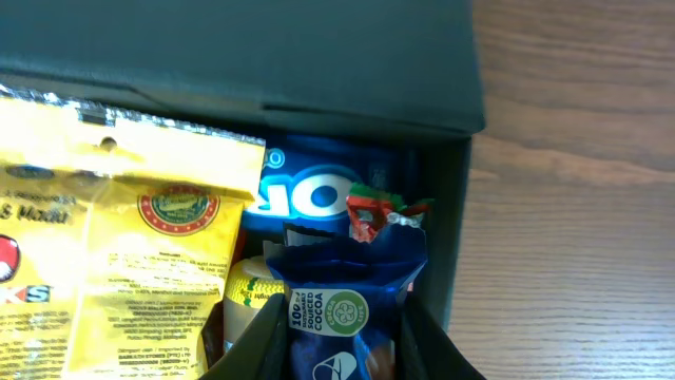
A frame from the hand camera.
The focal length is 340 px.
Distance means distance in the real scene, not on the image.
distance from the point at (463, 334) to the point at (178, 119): 20 centimetres
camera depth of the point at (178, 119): 15 centimetres
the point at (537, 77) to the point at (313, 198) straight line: 16 centimetres
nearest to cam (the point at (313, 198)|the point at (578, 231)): the point at (313, 198)
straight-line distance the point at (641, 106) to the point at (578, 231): 9 centimetres
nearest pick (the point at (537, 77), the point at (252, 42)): the point at (252, 42)
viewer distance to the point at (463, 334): 21 centimetres
